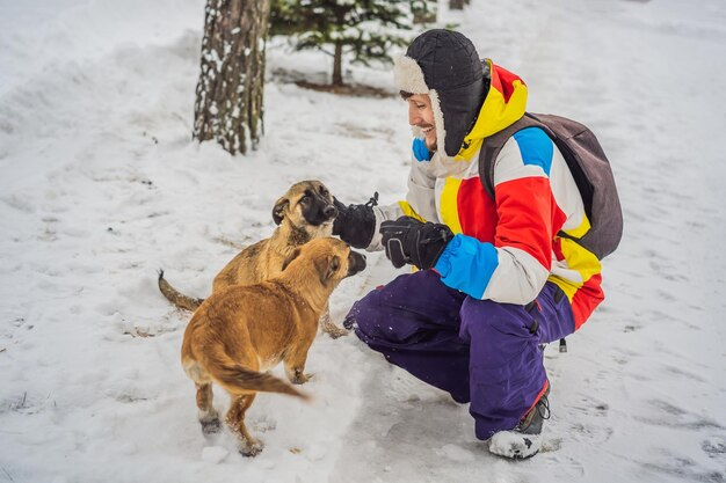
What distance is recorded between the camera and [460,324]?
126 inches

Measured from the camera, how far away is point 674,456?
2.95 m

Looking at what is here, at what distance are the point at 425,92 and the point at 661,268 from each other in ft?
11.2

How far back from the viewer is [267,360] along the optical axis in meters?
3.01

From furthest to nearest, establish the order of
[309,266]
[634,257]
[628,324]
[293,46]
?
1. [293,46]
2. [634,257]
3. [628,324]
4. [309,266]

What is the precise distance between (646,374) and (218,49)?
497cm

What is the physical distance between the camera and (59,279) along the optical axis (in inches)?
155

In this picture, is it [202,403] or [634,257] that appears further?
[634,257]

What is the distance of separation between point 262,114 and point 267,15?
107 cm

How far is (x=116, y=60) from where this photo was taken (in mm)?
8086

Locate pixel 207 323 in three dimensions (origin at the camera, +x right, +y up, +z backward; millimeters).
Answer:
(-711, -376, -2629)

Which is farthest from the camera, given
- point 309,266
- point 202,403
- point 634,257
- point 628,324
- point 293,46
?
point 293,46

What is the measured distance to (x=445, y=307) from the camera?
3512mm

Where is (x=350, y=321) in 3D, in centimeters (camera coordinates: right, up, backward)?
(-8, -54, -387)

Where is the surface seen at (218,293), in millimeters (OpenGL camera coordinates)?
(-721, -260, -2877)

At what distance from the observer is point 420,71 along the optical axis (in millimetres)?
2953

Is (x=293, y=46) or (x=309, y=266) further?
(x=293, y=46)

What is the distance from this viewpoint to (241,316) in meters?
2.76

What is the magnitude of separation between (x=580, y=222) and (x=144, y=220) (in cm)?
358

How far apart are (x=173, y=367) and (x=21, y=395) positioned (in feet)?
2.41

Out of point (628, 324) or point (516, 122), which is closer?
point (516, 122)

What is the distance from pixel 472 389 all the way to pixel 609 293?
2.28 meters

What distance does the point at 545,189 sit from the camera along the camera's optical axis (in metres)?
2.80
